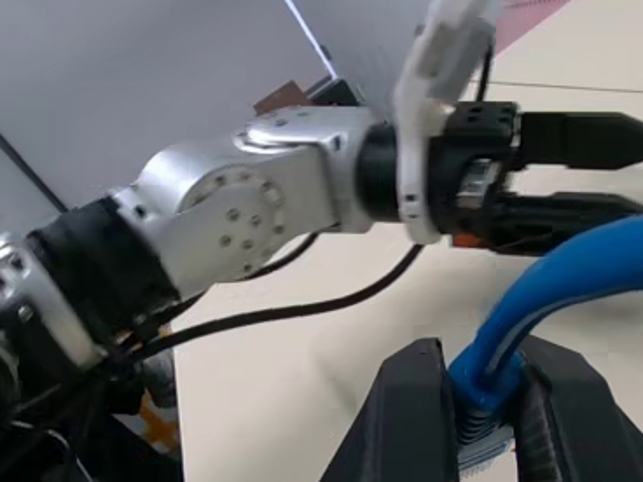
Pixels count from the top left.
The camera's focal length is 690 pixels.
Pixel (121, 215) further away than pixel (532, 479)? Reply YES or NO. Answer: YES
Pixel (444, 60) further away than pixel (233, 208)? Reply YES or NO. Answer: NO
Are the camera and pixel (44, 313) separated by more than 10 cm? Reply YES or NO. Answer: YES
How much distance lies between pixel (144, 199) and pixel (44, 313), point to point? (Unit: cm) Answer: 6 cm
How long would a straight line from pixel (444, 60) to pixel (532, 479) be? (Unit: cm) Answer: 21 cm
